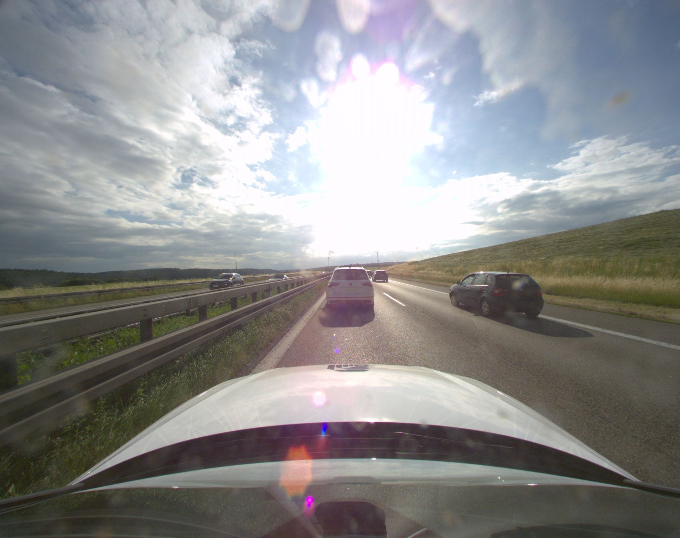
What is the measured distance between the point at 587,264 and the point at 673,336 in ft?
93.2

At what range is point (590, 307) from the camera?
987 centimetres

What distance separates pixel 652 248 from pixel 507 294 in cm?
3935

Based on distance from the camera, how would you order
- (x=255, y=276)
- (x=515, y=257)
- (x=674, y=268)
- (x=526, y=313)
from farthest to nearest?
(x=515, y=257)
(x=255, y=276)
(x=674, y=268)
(x=526, y=313)

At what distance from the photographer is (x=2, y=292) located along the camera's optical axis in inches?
491

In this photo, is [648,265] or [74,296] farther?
[648,265]

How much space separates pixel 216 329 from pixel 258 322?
174cm

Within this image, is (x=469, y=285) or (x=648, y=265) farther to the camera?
(x=648, y=265)

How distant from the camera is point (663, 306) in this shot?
9.74 meters

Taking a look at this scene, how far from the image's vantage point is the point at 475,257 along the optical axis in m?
73.5

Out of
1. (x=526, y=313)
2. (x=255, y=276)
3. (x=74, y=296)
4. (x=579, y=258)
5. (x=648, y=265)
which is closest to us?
(x=526, y=313)

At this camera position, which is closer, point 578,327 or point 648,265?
point 578,327

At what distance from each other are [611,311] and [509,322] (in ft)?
17.2

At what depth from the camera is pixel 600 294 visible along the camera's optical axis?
12.5 metres

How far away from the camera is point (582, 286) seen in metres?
14.3

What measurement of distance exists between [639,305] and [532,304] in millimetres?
7212

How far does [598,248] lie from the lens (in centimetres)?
3933

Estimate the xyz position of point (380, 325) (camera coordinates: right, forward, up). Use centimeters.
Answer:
(98, 703, -158)

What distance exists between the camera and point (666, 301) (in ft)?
32.3

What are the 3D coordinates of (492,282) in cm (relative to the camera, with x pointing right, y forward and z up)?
(455, 784, -45)

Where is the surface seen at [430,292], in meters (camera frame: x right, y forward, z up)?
(5.58, 16.59, -1.61)

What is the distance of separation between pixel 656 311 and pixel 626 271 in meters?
17.8

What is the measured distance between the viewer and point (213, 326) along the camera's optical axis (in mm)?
4340
